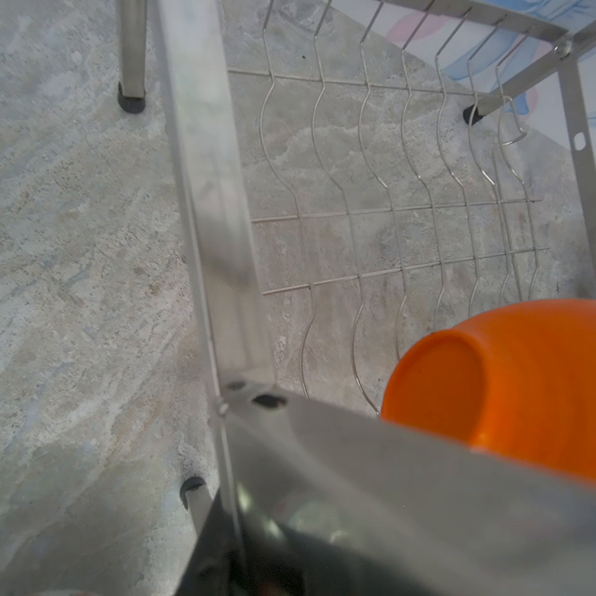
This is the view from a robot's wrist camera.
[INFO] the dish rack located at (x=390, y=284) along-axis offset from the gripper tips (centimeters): 19
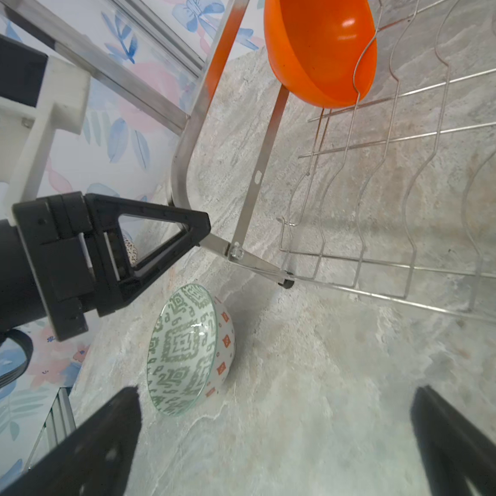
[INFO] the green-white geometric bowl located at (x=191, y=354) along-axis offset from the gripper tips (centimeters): 19
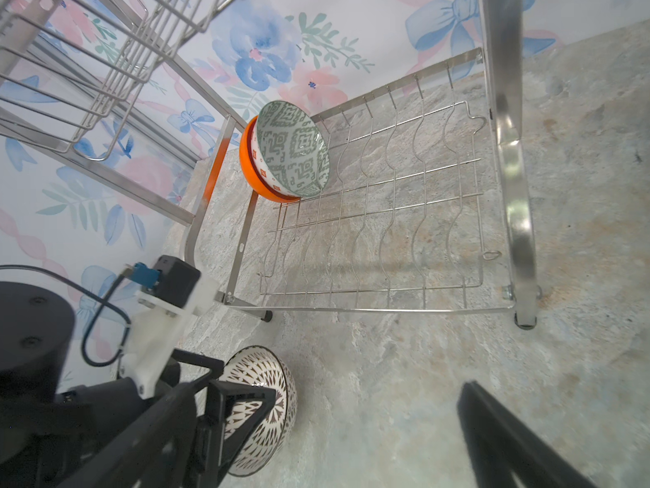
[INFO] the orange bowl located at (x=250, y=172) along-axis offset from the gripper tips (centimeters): 27
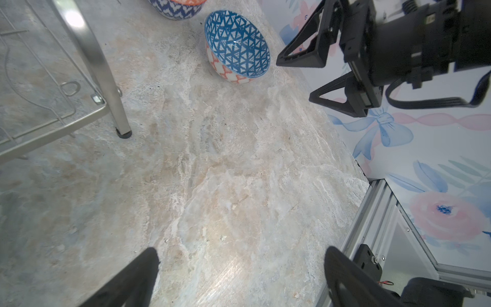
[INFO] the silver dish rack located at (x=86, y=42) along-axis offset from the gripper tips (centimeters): 7
